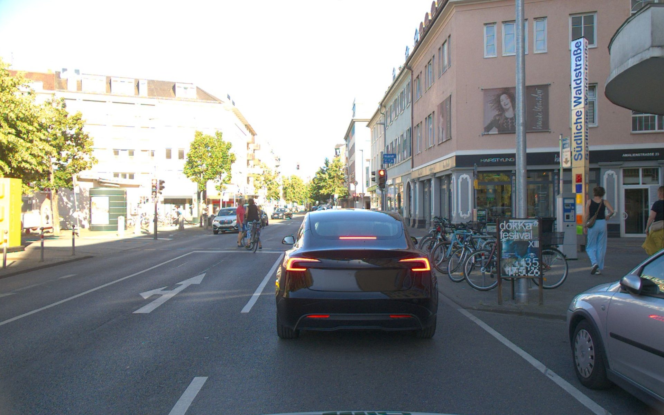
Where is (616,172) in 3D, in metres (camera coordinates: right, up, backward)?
(12.55, 1.38, -25.15)

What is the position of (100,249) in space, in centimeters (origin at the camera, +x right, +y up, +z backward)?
(-923, -167, -2176)

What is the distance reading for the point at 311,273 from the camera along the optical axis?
18.7ft

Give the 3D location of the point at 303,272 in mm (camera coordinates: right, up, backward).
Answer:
(-352, -674, -5751)

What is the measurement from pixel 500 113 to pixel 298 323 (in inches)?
913

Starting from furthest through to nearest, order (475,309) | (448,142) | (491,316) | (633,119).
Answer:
(448,142), (633,119), (475,309), (491,316)

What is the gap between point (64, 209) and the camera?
40.1m

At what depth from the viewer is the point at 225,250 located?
64.3 feet

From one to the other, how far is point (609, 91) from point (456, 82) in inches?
639

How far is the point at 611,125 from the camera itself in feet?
82.8

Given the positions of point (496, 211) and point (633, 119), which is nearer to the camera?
point (633, 119)

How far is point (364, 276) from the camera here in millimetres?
5735

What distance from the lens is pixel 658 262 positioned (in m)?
4.09

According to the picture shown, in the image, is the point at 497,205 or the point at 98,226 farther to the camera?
the point at 98,226

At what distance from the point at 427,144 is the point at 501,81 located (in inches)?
347

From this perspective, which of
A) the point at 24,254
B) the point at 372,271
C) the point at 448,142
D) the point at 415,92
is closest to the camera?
the point at 372,271

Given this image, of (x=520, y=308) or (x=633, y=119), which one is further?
(x=633, y=119)

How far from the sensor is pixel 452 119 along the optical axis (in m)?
28.4

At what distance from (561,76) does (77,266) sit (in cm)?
2170

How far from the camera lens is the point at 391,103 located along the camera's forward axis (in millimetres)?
50360

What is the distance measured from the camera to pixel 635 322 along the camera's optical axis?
4078mm

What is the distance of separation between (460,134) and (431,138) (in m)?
6.95

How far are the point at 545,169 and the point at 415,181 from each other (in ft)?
43.9
